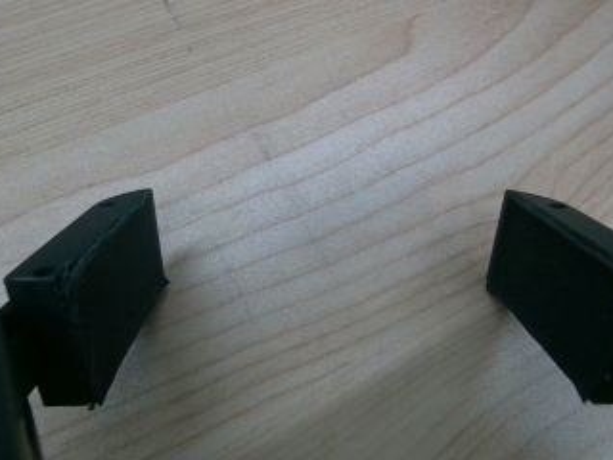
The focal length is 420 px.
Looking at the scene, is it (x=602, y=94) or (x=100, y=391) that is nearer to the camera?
(x=100, y=391)

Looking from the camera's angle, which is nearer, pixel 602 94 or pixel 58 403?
pixel 58 403

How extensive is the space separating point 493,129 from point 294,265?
7.1 cm

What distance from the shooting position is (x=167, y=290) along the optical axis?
9.8 cm

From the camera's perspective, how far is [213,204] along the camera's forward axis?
0.353 feet

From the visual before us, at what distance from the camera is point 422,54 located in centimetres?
13.2

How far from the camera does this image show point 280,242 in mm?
104

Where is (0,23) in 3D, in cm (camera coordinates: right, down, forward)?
(-9.8, -6.6, 12.9)

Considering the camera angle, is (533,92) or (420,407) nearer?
(420,407)

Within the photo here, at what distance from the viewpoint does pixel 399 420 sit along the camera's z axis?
3.50 inches

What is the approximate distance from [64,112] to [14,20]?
1.72 inches

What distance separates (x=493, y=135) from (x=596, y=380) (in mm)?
75

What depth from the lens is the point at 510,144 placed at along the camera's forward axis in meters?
0.119

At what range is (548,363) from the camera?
0.312 ft

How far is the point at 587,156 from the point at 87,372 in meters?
0.134

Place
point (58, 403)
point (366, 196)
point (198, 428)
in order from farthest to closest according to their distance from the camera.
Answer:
point (366, 196) > point (198, 428) > point (58, 403)

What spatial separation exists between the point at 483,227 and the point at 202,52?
3.84 inches

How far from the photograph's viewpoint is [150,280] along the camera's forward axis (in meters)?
0.085

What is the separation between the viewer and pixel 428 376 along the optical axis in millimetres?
93

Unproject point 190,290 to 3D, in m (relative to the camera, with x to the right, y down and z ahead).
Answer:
(-0.028, 0.014, 0.098)

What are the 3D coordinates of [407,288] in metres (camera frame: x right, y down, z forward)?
(0.024, 0.014, 0.101)

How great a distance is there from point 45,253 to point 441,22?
135 mm

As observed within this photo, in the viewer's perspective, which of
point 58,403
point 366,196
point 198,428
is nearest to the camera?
point 58,403
